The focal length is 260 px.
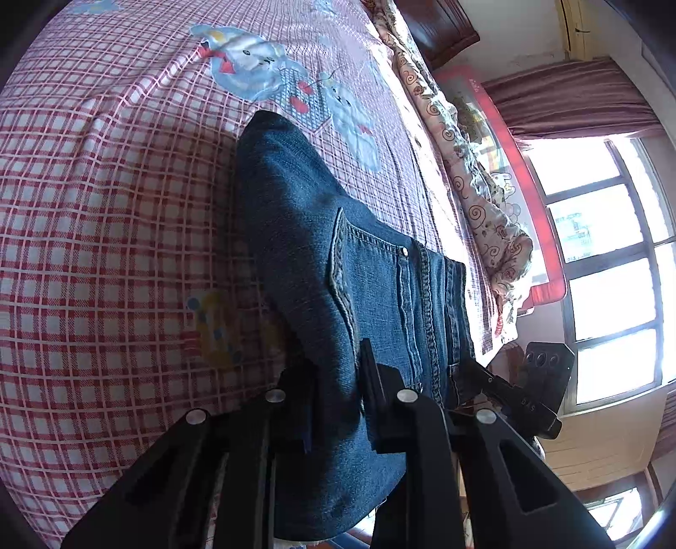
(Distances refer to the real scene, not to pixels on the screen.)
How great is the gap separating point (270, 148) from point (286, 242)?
0.193ft

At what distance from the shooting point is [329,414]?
3.50 inches

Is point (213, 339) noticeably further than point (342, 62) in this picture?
No

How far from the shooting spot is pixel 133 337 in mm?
88

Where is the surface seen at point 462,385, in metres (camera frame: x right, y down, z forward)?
(0.130, 0.106, 0.231)

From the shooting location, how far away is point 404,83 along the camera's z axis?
71.7cm

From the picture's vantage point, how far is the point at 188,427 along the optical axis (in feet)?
0.197

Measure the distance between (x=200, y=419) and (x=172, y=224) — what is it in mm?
97

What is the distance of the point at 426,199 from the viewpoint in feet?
1.498

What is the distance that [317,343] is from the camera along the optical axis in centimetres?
9.9

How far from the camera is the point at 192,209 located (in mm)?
123

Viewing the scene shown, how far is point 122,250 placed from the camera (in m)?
0.090

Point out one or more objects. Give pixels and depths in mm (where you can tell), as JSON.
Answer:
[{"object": "bright window", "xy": [604, 270]}, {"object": "red checked bedsheet", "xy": [106, 211]}, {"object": "folded blue jeans", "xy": [321, 262], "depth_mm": 107}, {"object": "patterned quilt", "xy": [473, 186], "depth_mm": 666}]

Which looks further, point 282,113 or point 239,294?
point 282,113

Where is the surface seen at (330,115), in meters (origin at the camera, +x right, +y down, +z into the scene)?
(-0.007, -0.196, 0.258)

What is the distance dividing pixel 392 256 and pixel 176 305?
14.8 cm

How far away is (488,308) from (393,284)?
0.618m

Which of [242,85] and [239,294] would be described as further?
[242,85]
